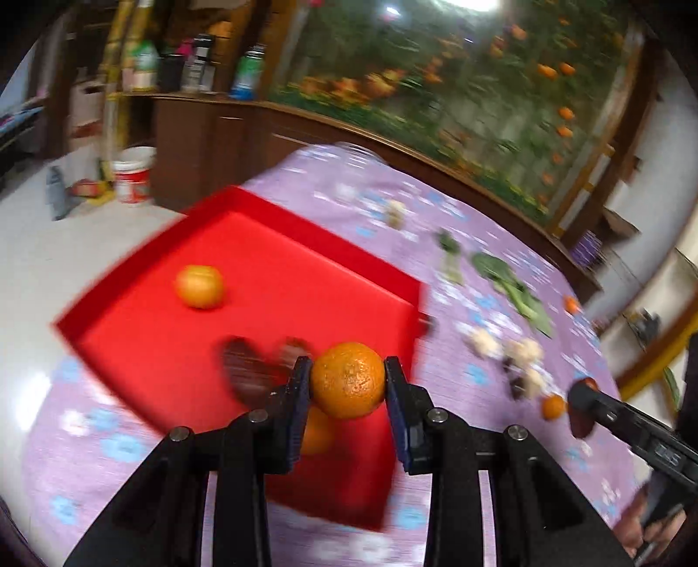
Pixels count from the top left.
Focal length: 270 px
Distance of pixel [454, 347] from the lens in centimetres? Reply in plain English.
Roughly 27.0 cm from the viewpoint.
distance camera pixel [294, 194]
In centimetres, please. Reply in plain English.
Somewhere near 37.3 cm.
Roughly how far is pixel [487, 230] from pixel [148, 202] in the actual scene in centimetres? Reply in plain English.
The distance is about 188.1 cm.
camera to pixel [487, 230] distance pls
In centimetres, please. Reply in plain English.
62.4 cm.
What's the depth to pixel [562, 405] in centimetres? Reply in plain English.
Around 22.4 cm.
What is the depth separation between pixel [326, 370] and pixel [225, 413], the farther of the two in centimetres? Reply in plain English.
Pixel [225, 413] sits 3.6 cm further back.
So how far is pixel [326, 370] from pixel [294, 194] in centimetres? Reply in plain English.
32.9 cm or so.
Give me the depth of pixel [148, 202]. In centimetres, please. Reply in plain English.
133.7 cm from the camera.
